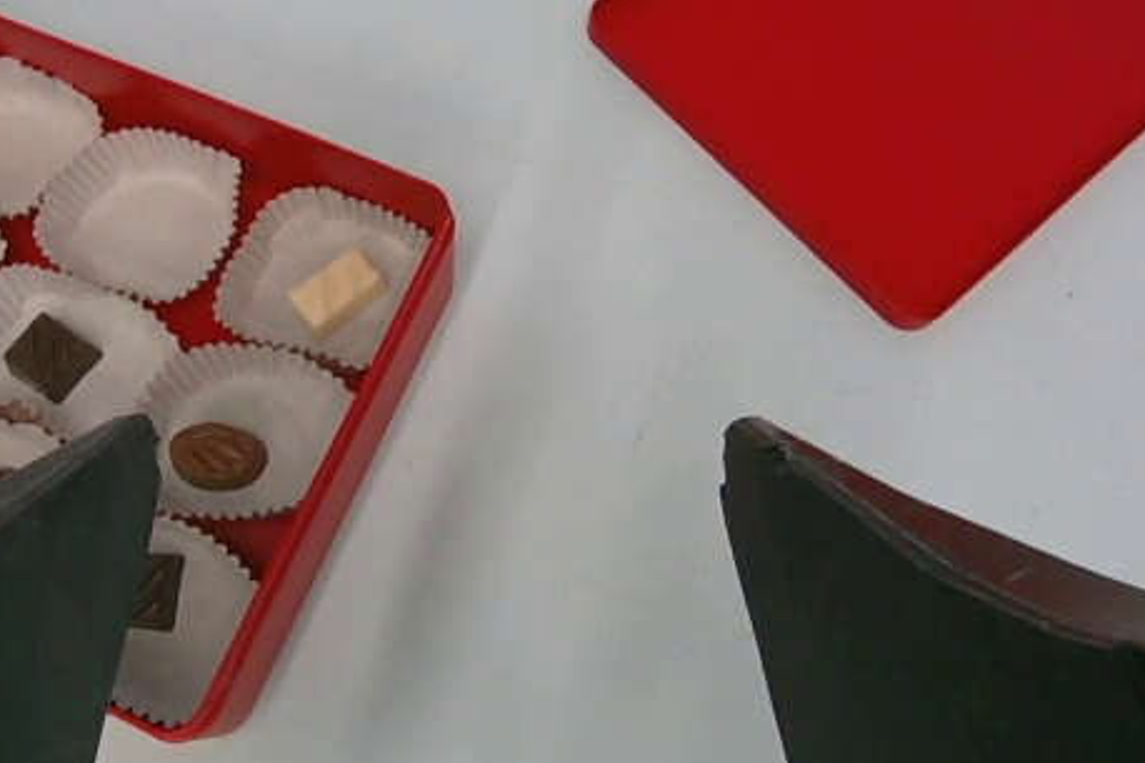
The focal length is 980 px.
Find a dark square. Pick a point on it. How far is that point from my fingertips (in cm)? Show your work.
Where the fingertips would meet: at (435, 437), depth ~ 14.9 cm
Dark square: at (51, 358), depth ~ 36.9 cm
Ahead = object depth - fingertip depth = 36.9 - 14.9 = 22.0 cm
Right of the fingertips ~ -14.7 cm
Down from the fingertips ~ -0.5 cm
Total distance = sqrt(ahead**2 + right**2 + down**2) = sqrt(22.0**2 + (-14.7)**2 + (-0.5)**2) = 26.5 cm
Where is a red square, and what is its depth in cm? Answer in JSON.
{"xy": [918, 38], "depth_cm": 43.4}
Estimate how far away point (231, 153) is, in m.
0.386
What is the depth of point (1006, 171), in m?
0.410
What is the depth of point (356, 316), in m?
0.375
